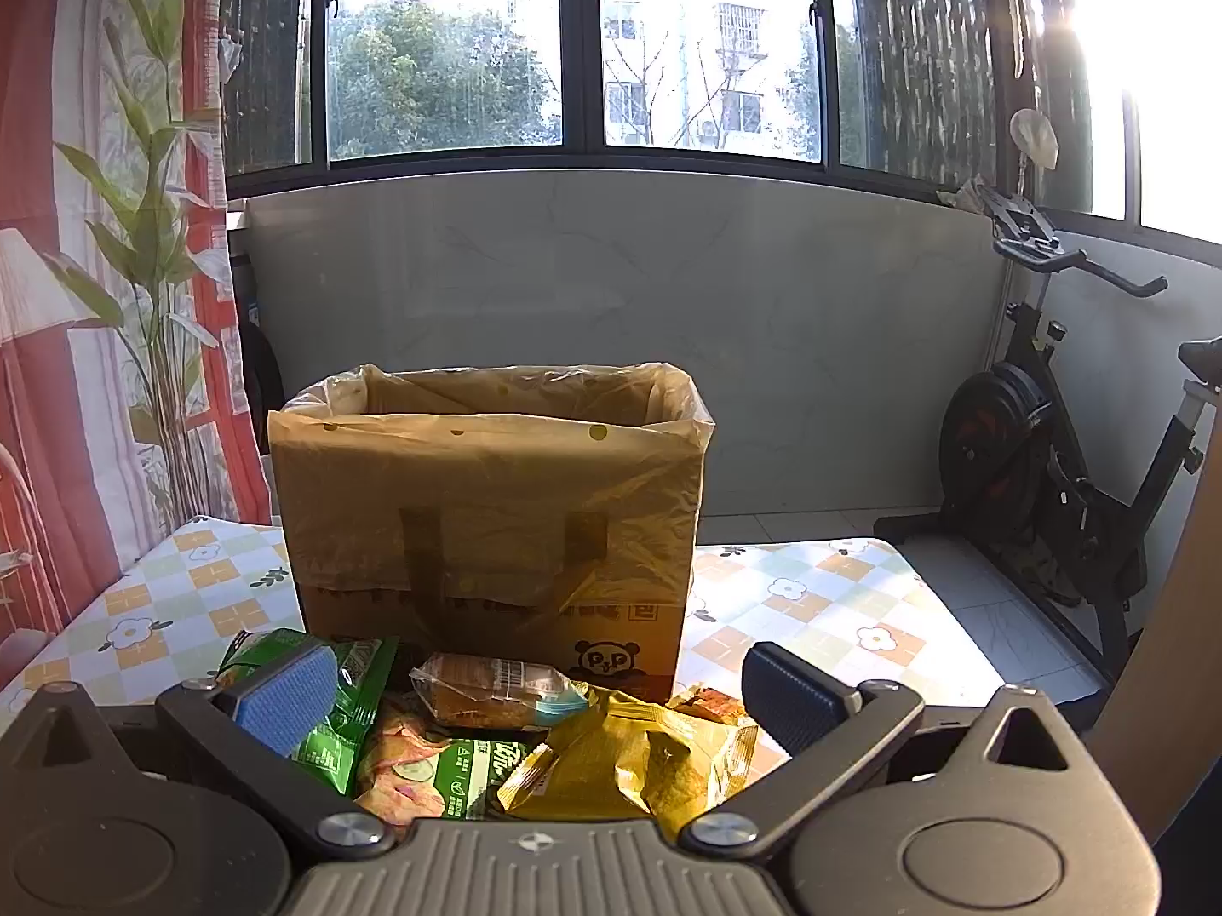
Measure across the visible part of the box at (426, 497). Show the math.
Real size ≈ 29.2 cm
Edges: (276, 475), (695, 537)
Apparent size = √((695 - 276)² + (537 - 475)²) = 424 px
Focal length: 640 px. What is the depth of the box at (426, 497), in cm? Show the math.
Distance = focal length × real size / apparent size = 640 × 29.2 / 424 = 44.1 cm
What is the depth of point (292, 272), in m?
1.53
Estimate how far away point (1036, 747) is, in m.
0.06
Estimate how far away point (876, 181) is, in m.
1.53
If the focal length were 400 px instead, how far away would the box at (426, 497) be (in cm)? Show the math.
Distance = focal length × real size / apparent size = 400 × 29.2 / 424 = 27.5 cm
